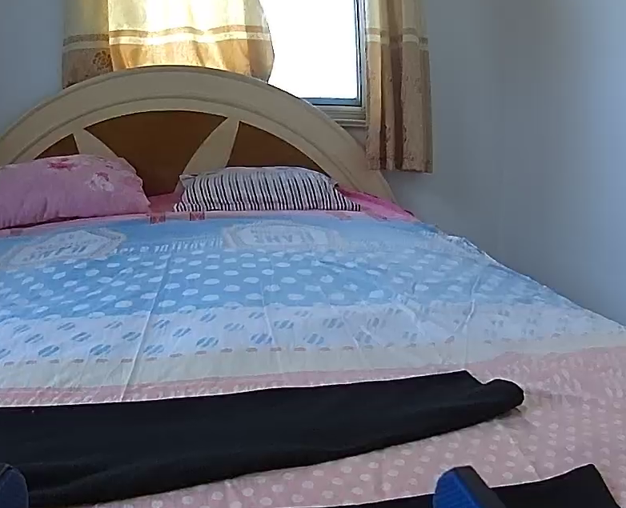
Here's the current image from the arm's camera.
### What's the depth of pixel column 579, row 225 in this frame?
About 175.1 cm.

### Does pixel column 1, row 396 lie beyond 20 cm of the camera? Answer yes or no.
Yes.

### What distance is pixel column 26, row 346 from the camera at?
About 60.7 cm.

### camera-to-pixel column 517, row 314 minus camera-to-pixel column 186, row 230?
About -52.7 cm.

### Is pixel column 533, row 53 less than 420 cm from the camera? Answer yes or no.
Yes.

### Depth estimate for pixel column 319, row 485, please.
About 37.1 cm.

